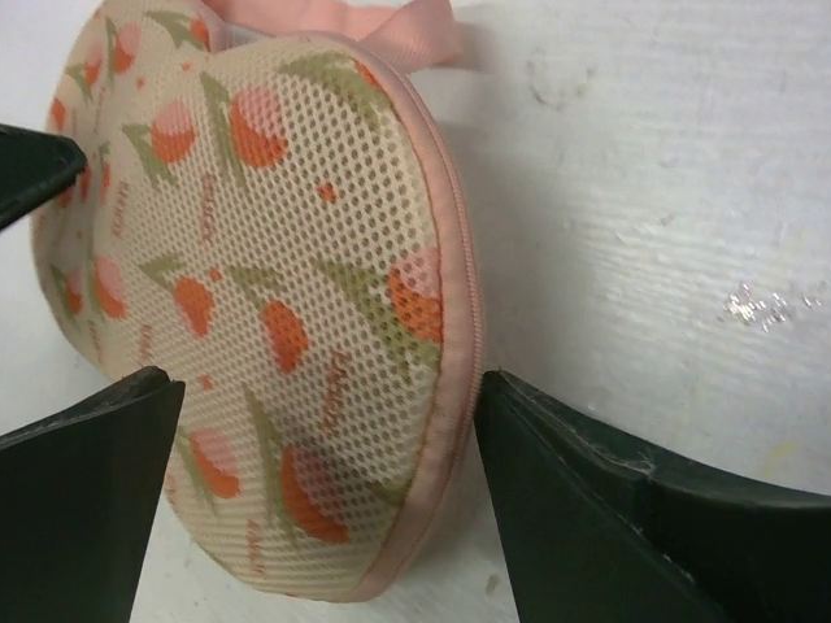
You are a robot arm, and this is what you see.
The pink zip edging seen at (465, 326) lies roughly 0.042 meters from the fingertips.
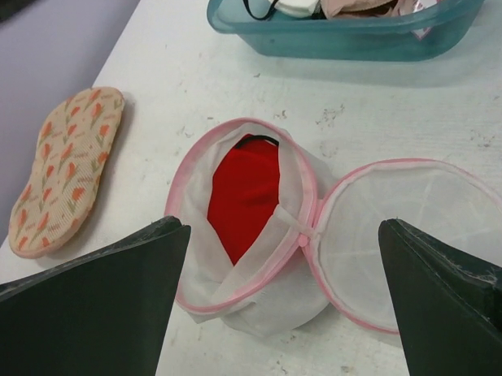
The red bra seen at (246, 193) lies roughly 0.207 meters from the fingertips.
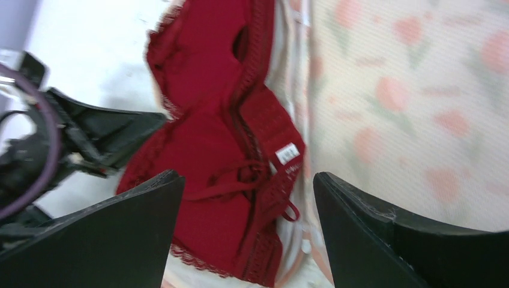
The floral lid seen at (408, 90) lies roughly 0.140 meters from the fingertips.
